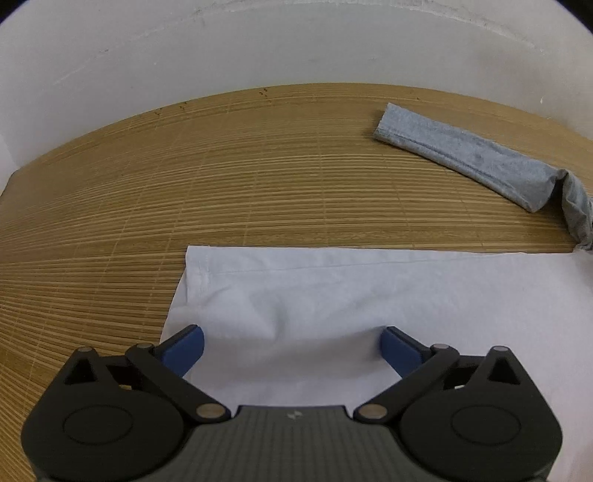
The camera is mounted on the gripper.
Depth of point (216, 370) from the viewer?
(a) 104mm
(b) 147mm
b

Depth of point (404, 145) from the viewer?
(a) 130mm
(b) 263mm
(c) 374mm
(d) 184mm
b

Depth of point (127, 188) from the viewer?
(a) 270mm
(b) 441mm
a

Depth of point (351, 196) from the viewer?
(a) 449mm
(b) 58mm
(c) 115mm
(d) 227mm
d

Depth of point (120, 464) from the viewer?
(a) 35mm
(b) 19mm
a

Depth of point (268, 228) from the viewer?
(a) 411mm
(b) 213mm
b

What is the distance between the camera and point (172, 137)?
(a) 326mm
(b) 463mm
a

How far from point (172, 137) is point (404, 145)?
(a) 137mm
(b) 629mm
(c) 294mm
c

